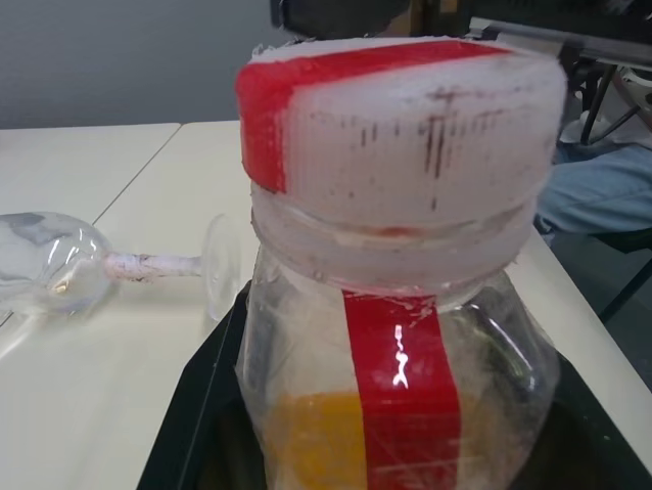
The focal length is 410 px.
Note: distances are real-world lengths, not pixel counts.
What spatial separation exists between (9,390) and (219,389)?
244 mm

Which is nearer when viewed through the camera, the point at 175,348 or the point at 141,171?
the point at 175,348

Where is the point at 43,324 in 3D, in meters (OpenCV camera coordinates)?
(-0.191, 0.054, 0.271)

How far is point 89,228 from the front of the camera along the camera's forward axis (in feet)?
0.86

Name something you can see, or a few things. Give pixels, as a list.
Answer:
- wine glass (61, 260)

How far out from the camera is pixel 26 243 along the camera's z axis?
0.25 metres

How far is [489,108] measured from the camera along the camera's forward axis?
0.202 ft

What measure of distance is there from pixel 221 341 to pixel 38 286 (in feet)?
0.80

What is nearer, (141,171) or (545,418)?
(545,418)

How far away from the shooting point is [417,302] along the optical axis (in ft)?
0.20

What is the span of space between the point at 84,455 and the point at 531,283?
28.6 centimetres

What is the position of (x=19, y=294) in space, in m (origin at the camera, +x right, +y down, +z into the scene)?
(-0.191, 0.031, 0.250)

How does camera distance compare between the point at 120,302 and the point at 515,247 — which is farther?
the point at 120,302

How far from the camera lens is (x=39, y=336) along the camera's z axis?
262mm

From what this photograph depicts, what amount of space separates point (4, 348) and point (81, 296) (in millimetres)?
55

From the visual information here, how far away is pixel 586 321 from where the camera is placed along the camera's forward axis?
25.2cm

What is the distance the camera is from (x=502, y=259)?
6.5 centimetres

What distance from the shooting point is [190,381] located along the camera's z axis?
0.07 m
